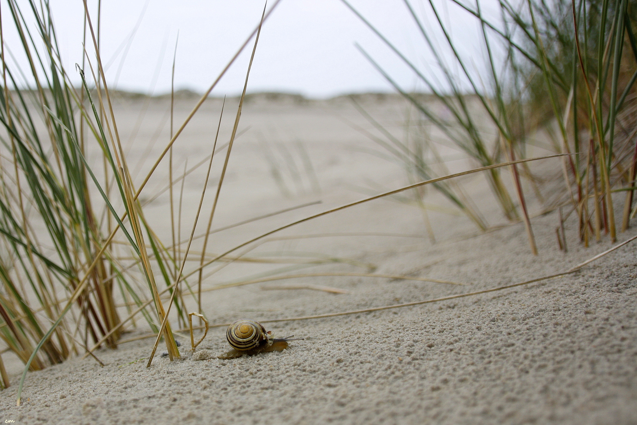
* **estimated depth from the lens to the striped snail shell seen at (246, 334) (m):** 0.262
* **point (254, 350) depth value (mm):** 268
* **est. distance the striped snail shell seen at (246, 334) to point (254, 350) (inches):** 0.5
